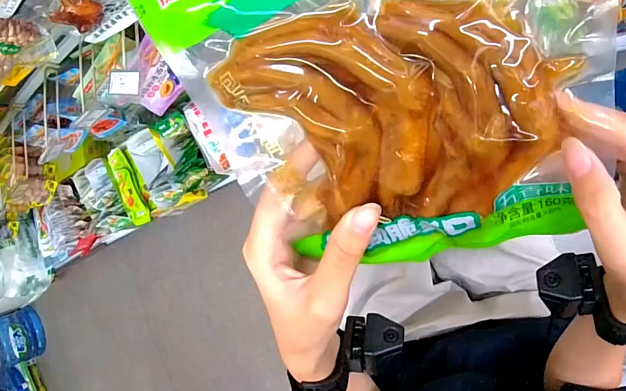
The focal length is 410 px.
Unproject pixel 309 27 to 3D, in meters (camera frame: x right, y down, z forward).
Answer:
(-0.004, -0.063, 0.145)

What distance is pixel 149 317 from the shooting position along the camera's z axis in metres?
1.455

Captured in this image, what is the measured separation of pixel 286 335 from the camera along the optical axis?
0.235m

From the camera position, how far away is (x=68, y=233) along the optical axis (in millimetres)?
1185

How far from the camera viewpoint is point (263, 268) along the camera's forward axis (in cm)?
21.0

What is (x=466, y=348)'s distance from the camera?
39.8 centimetres

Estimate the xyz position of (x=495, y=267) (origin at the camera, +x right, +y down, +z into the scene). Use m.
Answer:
(0.218, 0.086, 0.450)

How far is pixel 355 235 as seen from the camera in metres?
0.193

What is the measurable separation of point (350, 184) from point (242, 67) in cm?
7.4

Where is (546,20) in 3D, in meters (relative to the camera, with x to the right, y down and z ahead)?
(0.080, -0.068, 0.122)

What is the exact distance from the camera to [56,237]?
1202mm

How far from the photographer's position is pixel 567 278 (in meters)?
0.219

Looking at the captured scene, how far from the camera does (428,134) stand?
0.165 metres
